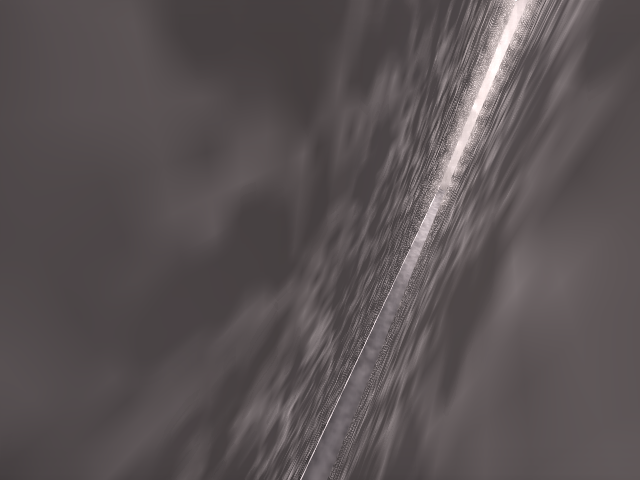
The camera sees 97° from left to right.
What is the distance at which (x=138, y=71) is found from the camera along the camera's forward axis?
0.212 feet

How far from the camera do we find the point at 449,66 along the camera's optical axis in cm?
49.0

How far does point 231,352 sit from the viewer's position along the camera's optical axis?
0.161 meters

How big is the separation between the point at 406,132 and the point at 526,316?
350 millimetres

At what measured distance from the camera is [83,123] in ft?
0.194

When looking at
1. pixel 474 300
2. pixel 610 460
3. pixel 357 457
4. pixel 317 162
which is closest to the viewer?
pixel 610 460

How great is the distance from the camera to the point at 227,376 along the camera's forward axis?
6.63 inches

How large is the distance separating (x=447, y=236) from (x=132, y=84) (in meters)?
0.397

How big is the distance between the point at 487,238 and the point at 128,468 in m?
0.193

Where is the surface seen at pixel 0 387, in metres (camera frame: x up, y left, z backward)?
(-0.034, 0.073, -0.064)

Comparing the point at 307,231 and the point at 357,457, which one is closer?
the point at 307,231

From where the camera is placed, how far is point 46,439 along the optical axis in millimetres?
79

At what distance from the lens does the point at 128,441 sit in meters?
0.111

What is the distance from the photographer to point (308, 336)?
0.317 metres

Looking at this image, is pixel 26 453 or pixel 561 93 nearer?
pixel 26 453

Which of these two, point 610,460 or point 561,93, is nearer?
point 610,460

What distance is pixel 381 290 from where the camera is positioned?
119.3cm

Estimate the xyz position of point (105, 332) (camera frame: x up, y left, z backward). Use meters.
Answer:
(-0.027, 0.063, -0.083)

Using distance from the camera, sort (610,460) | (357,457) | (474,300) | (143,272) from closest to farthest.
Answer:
(610,460), (143,272), (474,300), (357,457)

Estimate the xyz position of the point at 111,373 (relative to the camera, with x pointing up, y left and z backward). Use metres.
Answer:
(-0.043, 0.067, -0.091)

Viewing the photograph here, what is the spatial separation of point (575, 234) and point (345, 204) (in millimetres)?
194

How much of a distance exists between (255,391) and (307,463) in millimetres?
1265

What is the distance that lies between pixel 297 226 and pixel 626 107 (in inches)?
5.58
